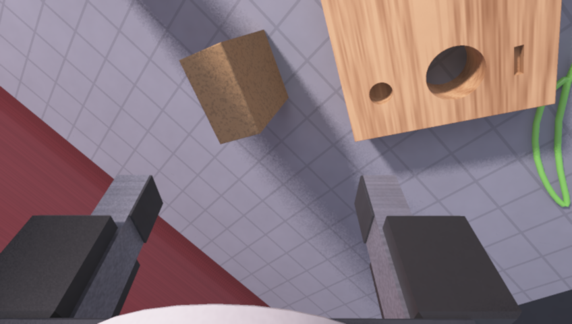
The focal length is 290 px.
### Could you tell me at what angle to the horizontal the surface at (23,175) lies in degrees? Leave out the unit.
90

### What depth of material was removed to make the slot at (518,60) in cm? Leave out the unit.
0.8

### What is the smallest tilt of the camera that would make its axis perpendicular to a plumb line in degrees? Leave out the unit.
58

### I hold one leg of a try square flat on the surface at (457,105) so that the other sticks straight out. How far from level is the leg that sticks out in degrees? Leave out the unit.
90

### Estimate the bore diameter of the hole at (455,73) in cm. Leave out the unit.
4.6

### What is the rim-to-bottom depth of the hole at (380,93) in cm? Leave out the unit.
2.4

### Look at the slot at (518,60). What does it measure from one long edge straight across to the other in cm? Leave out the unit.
0.7

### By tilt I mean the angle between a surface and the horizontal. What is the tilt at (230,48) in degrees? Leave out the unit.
90

